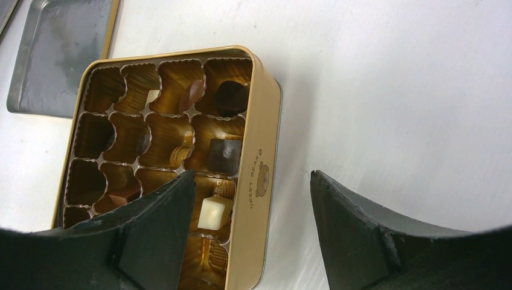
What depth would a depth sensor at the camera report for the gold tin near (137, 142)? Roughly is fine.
roughly 24 cm
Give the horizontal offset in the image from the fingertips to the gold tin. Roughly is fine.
11 cm to the left
